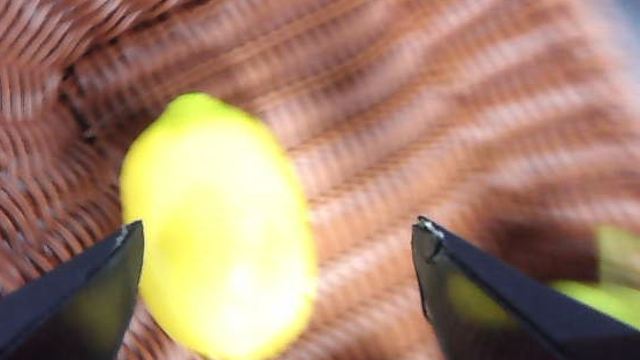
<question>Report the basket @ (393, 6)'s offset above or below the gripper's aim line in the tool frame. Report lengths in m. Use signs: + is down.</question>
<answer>-0.044</answer>
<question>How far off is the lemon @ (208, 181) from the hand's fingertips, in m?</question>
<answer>0.030</answer>
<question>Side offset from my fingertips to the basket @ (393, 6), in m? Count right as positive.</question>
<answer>+0.047</answer>
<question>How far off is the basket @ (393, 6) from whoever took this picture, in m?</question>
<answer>0.217</answer>
